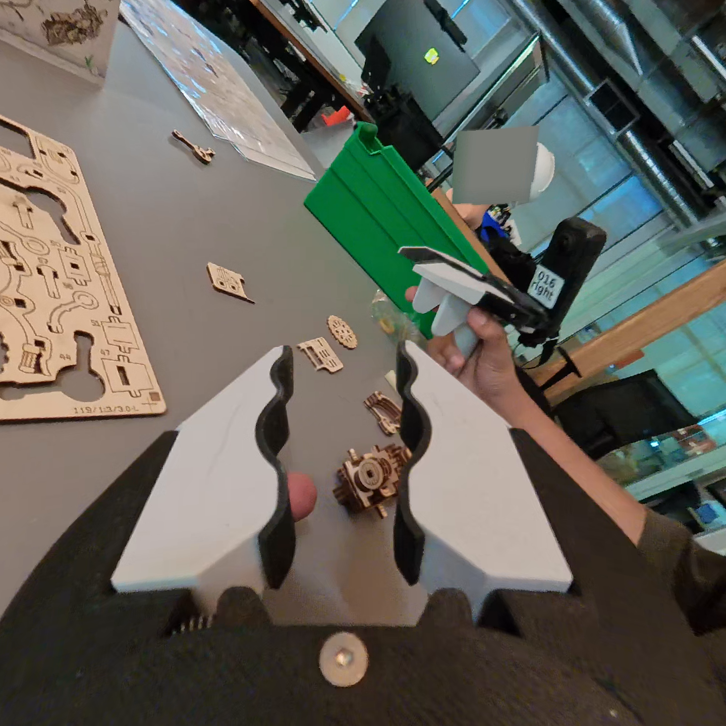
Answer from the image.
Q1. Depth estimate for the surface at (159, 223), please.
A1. 0.245 m

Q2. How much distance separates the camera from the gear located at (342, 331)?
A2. 0.348 m

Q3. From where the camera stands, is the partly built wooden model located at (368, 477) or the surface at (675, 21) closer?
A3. the partly built wooden model located at (368, 477)

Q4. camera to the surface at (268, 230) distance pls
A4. 0.361 m

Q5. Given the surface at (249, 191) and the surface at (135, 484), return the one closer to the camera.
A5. the surface at (135, 484)

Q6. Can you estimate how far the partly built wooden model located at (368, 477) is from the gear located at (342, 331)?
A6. 0.185 m

